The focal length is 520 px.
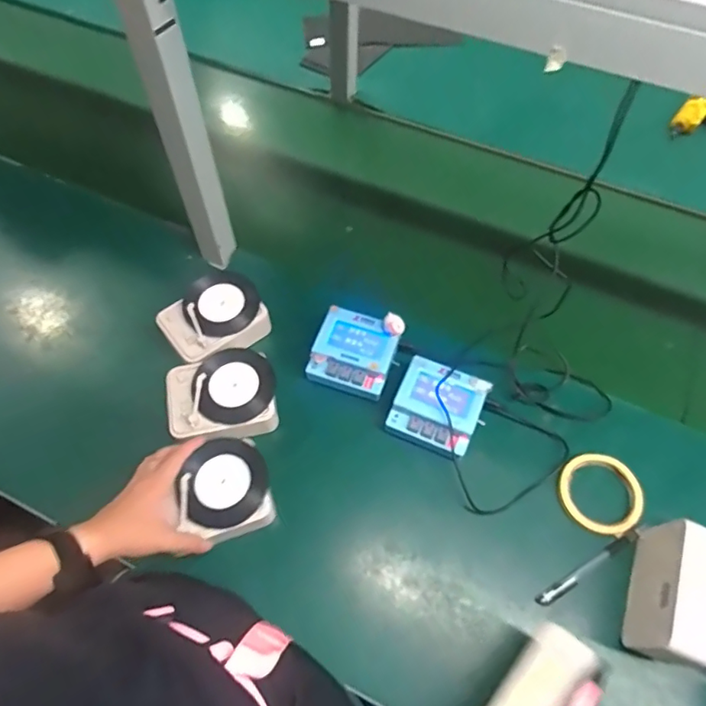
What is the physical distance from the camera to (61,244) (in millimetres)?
1152

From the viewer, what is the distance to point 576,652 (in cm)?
46.7

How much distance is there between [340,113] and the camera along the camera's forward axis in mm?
1011

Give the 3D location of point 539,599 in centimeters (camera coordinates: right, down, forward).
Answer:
(20.4, 26.9, 57.0)

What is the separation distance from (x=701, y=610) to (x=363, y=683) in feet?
1.136

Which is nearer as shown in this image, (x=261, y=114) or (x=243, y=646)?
(x=243, y=646)

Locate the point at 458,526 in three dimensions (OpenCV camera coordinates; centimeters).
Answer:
(12.3, 20.4, 61.0)

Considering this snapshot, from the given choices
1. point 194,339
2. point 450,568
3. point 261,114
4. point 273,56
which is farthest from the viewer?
point 273,56

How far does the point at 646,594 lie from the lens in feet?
1.754

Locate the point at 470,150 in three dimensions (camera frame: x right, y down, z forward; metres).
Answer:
(0.206, -0.355, 0.916)

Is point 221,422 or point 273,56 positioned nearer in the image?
point 221,422

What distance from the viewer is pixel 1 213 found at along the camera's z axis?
1.098 metres

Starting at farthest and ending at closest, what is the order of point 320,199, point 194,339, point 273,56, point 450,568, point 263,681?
1. point 273,56
2. point 320,199
3. point 194,339
4. point 450,568
5. point 263,681

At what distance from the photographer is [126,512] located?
520 millimetres

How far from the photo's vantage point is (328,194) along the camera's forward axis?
2.994 ft

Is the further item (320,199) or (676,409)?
(320,199)

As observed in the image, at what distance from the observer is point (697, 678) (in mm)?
546

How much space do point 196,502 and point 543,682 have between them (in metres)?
0.381

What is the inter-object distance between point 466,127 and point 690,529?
0.736 metres

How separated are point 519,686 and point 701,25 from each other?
1.741ft

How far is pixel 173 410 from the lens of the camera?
0.633m

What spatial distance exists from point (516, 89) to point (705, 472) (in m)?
0.653

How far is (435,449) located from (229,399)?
0.857 ft
